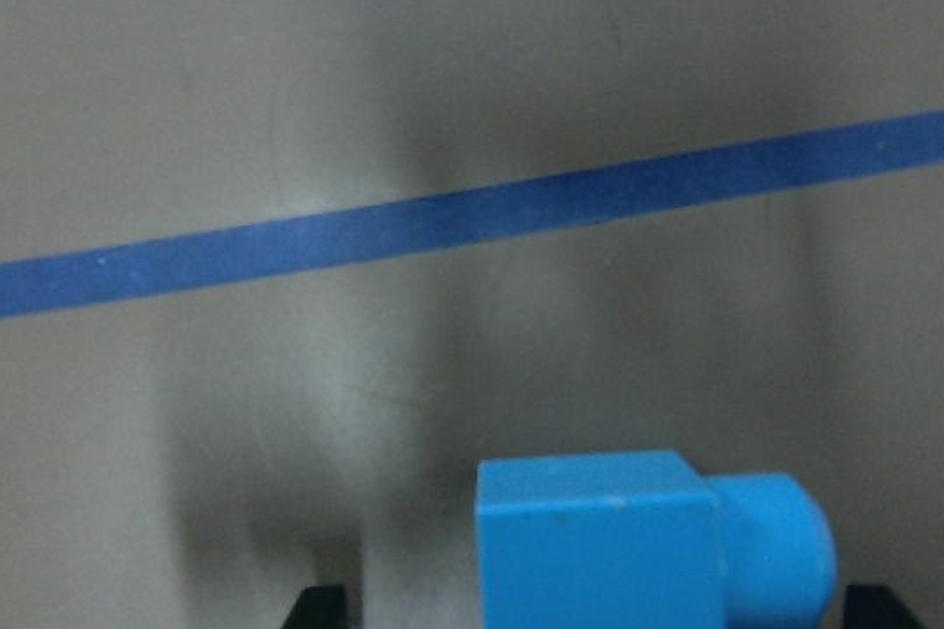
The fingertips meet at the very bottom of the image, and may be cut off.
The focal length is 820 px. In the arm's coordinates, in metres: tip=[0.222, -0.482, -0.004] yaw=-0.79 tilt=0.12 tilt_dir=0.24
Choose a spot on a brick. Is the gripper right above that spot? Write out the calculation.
Brick: pixel (590, 571)
Going straight down, the gripper lands at: (601, 599)
Gap right in the picture: about -0.006 m
Gap up in the picture: about 0.017 m
Picture right, in the arm's axes = (cos(yaw), sin(yaw)) = (cos(-0.79), sin(-0.79)) = (0.704, -0.710)
Picture up, in the arm's axes = (-sin(yaw), cos(yaw)) = (0.710, 0.704)
Move = gap right * picture right + gap up * picture up = -0.006 * (0.704, -0.710) + 0.017 * (0.710, 0.704) = (0.008, 0.016) m
Target = tip + move = (0.222, -0.482) + (0.008, 0.016) = (0.230, -0.466) m
Length of the move = sqrt(0.008^2 + 0.016^2) = 0.018 m
Lined up (within 0.02 m)? 0.018 < 0.02, so yes
